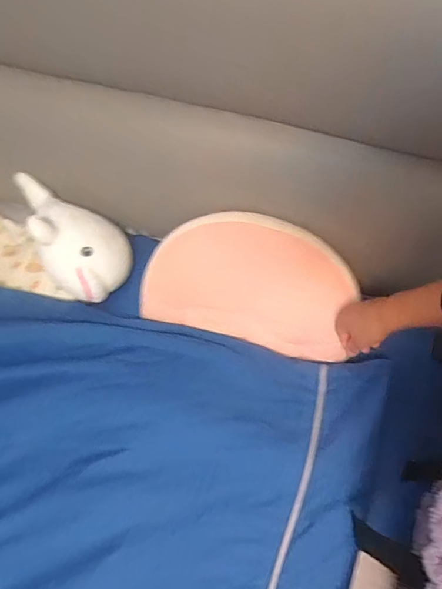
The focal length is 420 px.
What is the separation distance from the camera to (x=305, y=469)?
631 mm

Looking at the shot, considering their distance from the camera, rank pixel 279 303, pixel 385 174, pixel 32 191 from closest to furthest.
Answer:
1. pixel 385 174
2. pixel 279 303
3. pixel 32 191

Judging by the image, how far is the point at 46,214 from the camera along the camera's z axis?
0.744 m

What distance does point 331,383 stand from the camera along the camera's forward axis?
68.3 centimetres

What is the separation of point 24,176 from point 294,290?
1.790ft

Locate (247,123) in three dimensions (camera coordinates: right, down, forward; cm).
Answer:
(4.0, -25.9, 63.4)

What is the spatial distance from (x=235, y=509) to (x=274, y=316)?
1.027 ft

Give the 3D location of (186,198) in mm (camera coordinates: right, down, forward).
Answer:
(-65, -178, 776)

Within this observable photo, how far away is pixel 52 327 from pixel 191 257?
0.965 ft

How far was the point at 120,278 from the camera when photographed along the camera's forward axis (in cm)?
77.9

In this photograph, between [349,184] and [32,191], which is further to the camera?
[32,191]

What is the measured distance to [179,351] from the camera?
2.417ft

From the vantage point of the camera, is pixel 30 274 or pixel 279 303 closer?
pixel 279 303

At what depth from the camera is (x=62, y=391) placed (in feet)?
2.397

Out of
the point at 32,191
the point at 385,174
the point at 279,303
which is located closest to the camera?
the point at 385,174

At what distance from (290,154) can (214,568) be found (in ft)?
2.119

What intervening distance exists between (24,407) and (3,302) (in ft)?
0.690

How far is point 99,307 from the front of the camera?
0.786 metres

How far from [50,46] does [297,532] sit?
3.014ft

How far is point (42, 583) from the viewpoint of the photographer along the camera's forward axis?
64.7 centimetres

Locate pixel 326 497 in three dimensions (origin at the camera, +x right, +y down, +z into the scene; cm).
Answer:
(15.5, 29.9, 61.7)

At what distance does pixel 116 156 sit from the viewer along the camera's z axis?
0.715m

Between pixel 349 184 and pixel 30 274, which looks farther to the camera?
pixel 30 274
